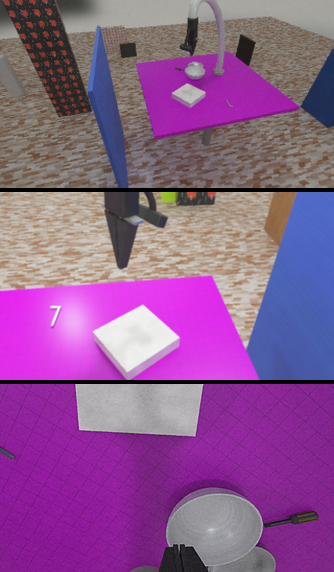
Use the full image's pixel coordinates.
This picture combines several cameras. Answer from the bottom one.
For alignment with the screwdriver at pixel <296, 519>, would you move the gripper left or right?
Right.

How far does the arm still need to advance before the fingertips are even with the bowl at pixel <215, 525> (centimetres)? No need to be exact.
Around 28 cm.

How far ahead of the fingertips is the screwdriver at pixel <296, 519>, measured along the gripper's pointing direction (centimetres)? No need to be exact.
Around 27 cm.

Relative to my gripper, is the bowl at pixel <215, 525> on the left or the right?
Right.

